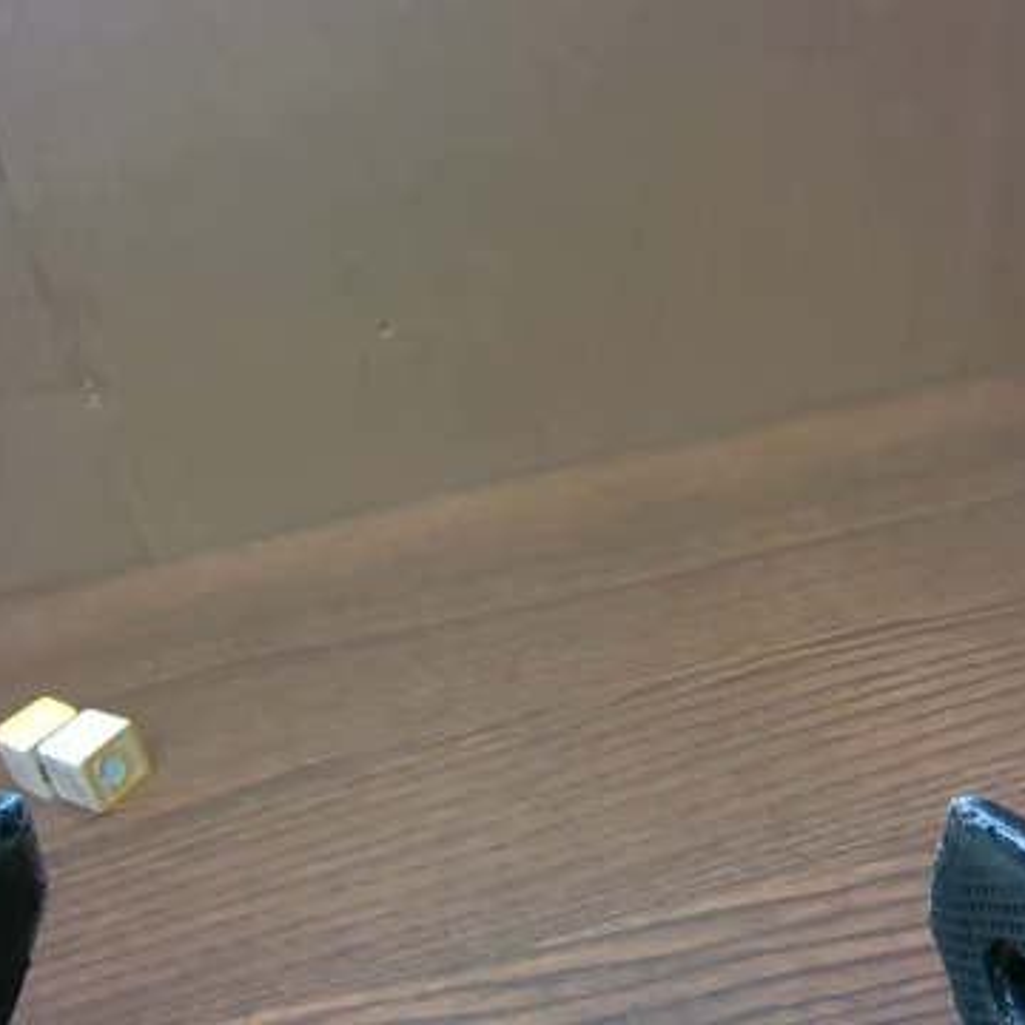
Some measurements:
Q1. Could you estimate how far the block located at (95,758) is from the camera, in millimetres? Roughly is fine.
A1. 396

Q2. Let's figure out how wide the block located at (95,758) is. (in millimetres) Roughly is fine.
A2. 42

